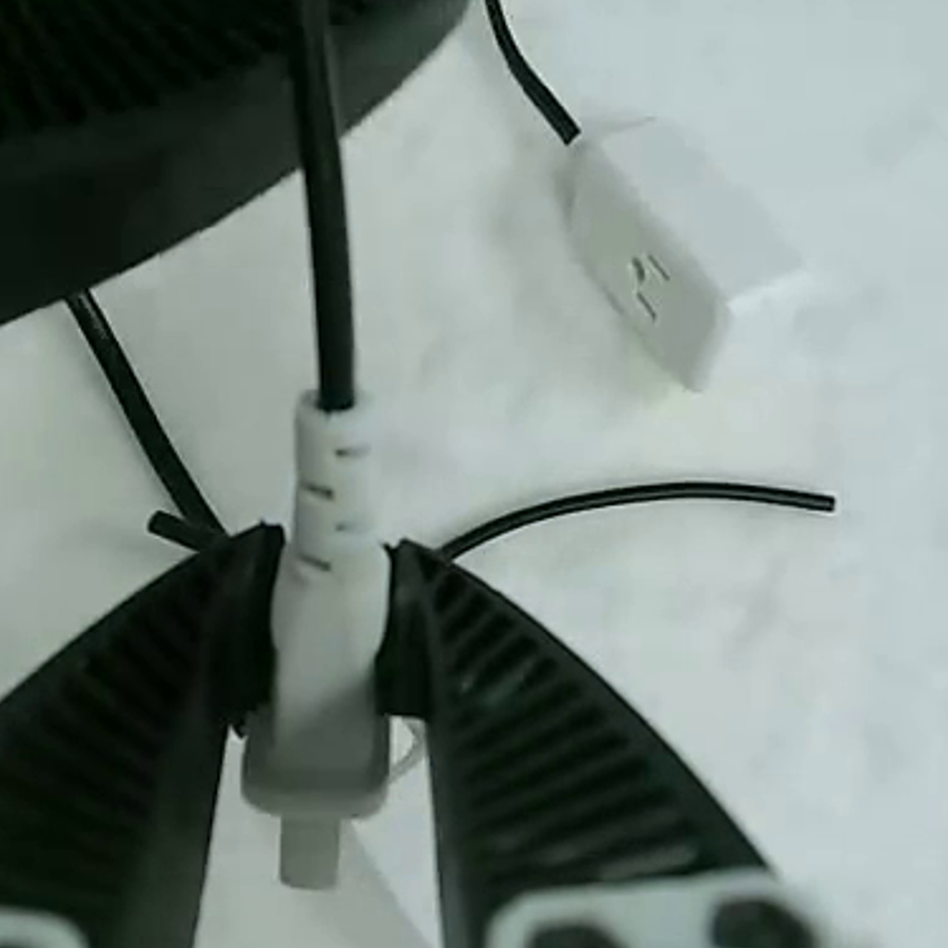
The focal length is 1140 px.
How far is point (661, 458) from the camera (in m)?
0.221
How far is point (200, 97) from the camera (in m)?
0.094
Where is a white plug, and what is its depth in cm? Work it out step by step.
Pixel: (683, 251)
Endpoints: (599, 135), (759, 353)
Apparent span = sqrt((759 - 599)**2 + (353 - 135)**2) = 270 px
Real span ~ 5.1 cm
Depth = focal length * real span / apparent span = 1140 * 5.1 / 270 = 21.5 cm
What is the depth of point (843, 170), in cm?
24.5
